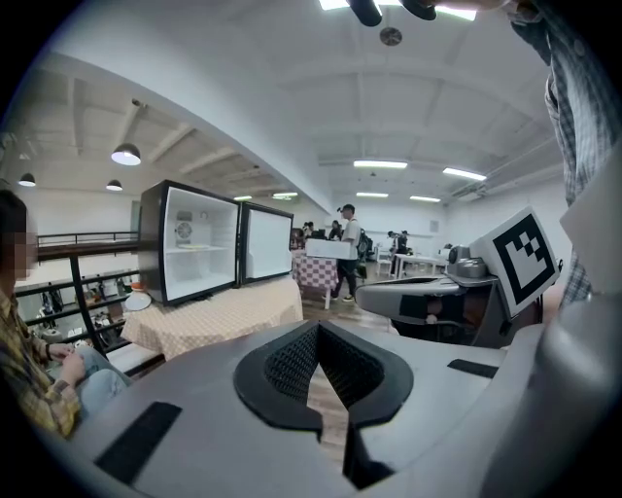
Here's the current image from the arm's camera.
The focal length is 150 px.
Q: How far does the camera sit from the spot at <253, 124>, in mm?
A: It's about 1589 millimeters away.
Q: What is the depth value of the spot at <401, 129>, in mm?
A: The camera is 2421 millimeters from the spot at <401, 129>.
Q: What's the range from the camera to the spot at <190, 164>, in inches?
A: 141.5 inches.
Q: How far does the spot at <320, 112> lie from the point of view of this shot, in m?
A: It's roughly 2.258 meters from the lens.
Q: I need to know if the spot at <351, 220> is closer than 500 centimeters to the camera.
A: Yes.
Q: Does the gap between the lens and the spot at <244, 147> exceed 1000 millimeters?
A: Yes.
